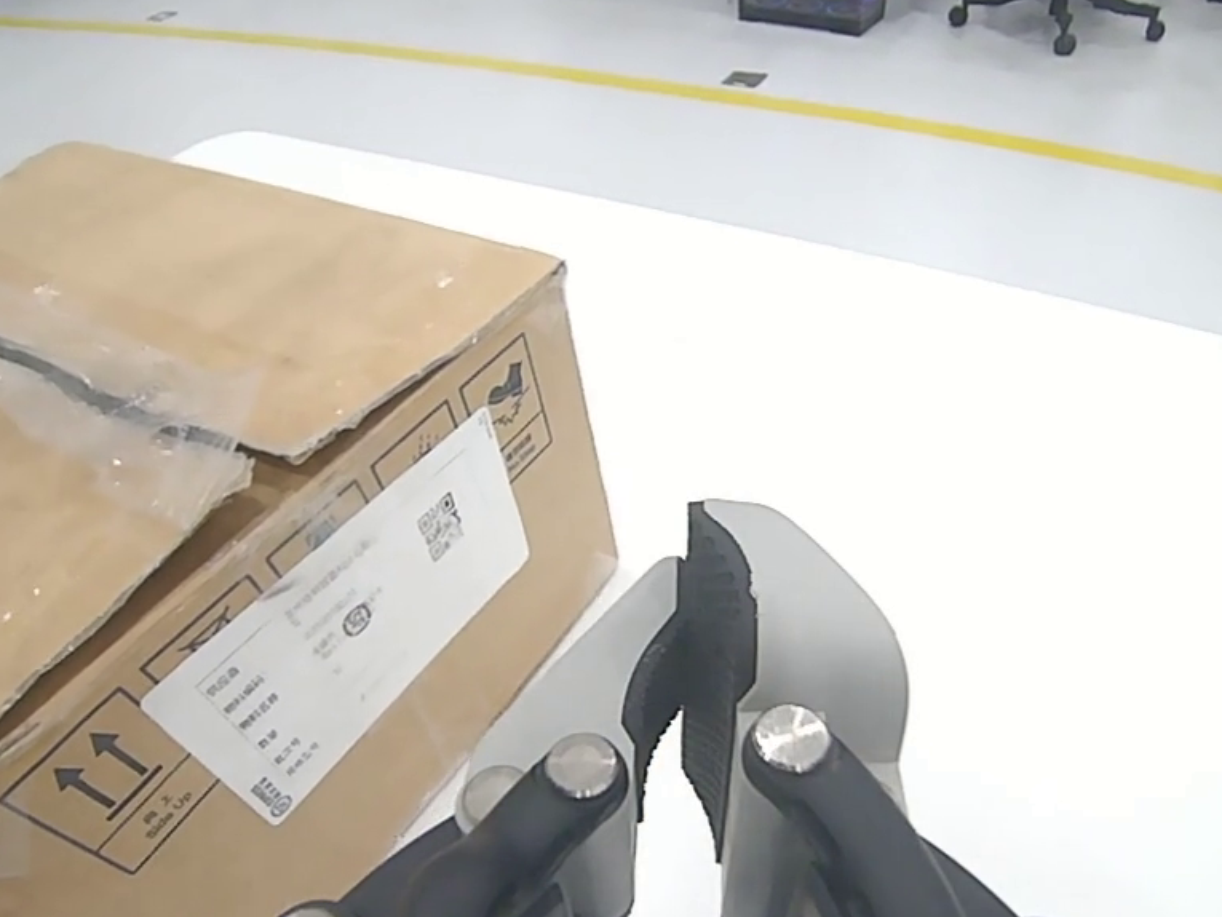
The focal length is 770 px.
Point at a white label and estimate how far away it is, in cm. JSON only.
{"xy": [273, 700], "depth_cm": 21.9}
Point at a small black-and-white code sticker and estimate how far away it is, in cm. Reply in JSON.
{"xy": [438, 524], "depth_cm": 25.3}
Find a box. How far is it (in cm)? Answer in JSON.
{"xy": [131, 425], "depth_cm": 20.9}
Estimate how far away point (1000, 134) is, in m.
1.999
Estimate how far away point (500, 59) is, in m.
2.457
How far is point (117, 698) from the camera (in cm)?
17.7
